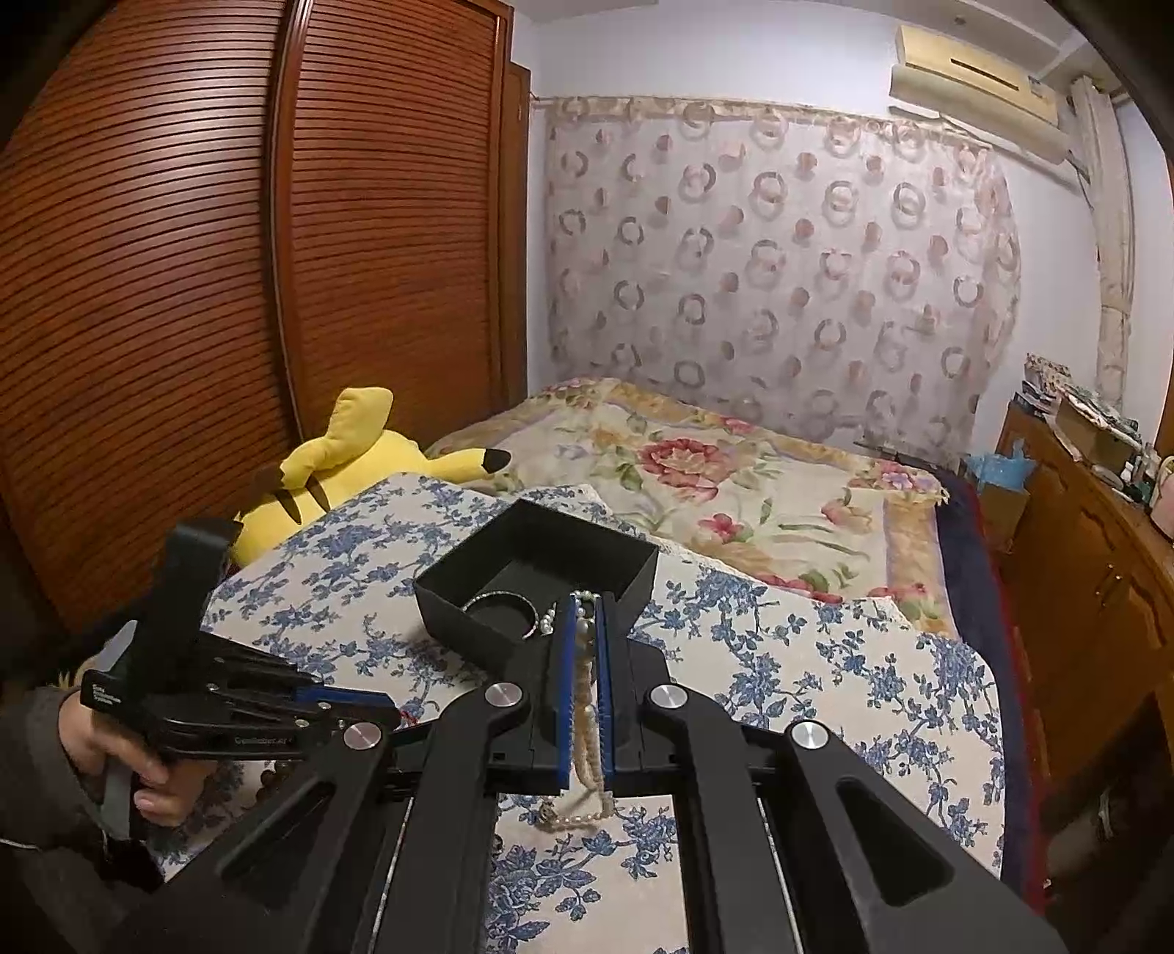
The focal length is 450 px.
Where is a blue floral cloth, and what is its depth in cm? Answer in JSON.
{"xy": [328, 601], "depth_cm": 34.3}
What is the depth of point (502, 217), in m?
1.18
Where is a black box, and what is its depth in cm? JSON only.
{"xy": [536, 551], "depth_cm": 38.8}
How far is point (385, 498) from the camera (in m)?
0.49
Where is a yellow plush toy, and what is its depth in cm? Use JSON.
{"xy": [344, 461], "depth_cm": 68.9}
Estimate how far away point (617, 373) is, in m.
2.28
